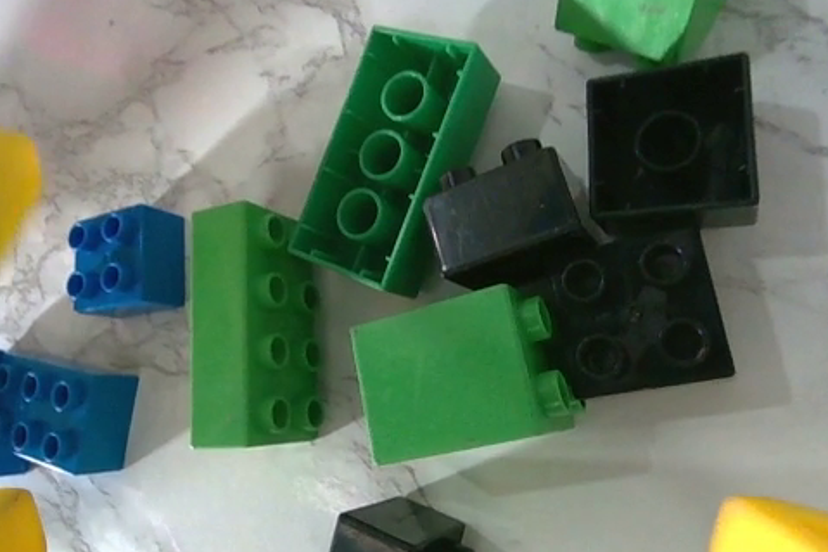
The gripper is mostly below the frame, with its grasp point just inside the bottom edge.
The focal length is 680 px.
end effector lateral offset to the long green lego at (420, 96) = Right 1.1 centimeters
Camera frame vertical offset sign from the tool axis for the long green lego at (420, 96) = Up
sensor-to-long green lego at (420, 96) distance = 17.7 centimeters
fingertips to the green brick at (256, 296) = 9.2 centimeters
